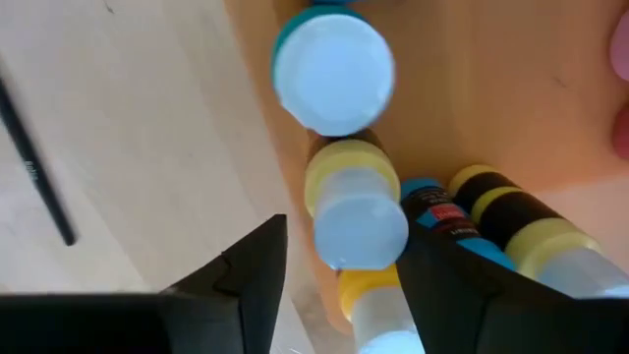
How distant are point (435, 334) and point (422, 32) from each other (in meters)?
0.142

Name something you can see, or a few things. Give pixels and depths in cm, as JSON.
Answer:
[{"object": "yellow paint pot", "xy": [356, 212], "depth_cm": 8.6}]

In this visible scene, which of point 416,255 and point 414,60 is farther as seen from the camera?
point 414,60

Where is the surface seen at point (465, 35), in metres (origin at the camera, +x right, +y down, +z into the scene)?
(0.078, -0.071, 0.162)

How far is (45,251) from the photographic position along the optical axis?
208 millimetres

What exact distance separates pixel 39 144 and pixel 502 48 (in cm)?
25.9

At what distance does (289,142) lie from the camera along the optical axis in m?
0.184

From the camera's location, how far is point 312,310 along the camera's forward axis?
0.237m

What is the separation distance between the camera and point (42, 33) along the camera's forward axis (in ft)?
0.515

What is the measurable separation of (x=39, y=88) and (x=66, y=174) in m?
0.050

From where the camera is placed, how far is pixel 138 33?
0.520ft

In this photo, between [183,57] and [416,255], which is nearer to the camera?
[416,255]

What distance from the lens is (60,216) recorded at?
0.197 metres

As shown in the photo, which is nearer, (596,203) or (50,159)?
(50,159)

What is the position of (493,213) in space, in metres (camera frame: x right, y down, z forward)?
(0.086, 0.018, 0.150)

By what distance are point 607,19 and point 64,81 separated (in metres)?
0.281

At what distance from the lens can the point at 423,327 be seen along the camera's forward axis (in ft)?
0.274

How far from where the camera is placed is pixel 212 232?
0.678ft
